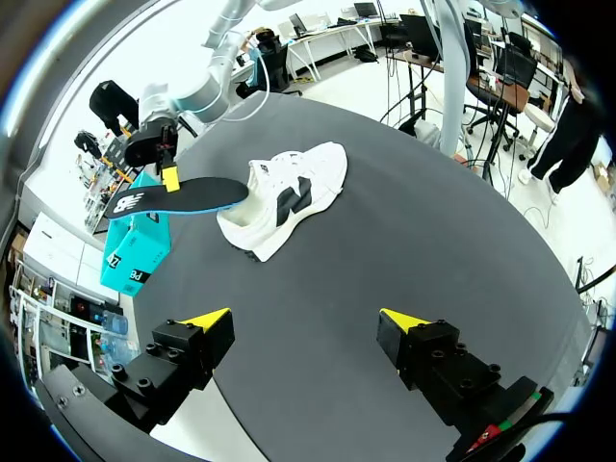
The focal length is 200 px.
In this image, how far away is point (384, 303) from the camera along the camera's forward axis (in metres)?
0.276

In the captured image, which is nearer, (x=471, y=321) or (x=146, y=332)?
(x=471, y=321)

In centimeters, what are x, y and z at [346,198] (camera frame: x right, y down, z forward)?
(7.6, -7.1, 38.1)

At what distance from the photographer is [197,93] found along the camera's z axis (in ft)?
1.132

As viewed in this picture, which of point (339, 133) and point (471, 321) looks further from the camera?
point (339, 133)

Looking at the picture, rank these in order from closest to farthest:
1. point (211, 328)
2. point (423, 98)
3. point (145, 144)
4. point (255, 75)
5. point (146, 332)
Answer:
point (211, 328) < point (145, 144) < point (146, 332) < point (423, 98) < point (255, 75)

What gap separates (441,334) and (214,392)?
41.7 centimetres

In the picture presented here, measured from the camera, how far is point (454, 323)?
219 millimetres

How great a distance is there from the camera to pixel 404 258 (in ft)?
0.963

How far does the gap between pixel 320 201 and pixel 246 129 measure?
1.745 ft

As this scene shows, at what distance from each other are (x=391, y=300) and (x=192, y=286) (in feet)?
1.421

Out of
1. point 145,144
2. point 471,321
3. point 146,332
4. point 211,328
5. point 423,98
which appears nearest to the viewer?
point 211,328

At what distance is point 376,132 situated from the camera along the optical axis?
436mm

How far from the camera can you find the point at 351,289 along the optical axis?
0.304m

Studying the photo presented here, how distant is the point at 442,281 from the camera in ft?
0.835

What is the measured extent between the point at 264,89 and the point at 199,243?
7.234 ft

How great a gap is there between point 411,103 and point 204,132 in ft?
4.113

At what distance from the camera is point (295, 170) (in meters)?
0.346

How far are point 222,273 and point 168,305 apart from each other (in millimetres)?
217

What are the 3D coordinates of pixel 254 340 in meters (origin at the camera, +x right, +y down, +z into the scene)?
(-0.091, 0.185, 0.318)

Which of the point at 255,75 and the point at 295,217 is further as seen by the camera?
the point at 255,75

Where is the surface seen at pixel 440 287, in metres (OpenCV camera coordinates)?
(0.203, 0.078, 0.253)

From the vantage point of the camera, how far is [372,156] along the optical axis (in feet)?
1.336
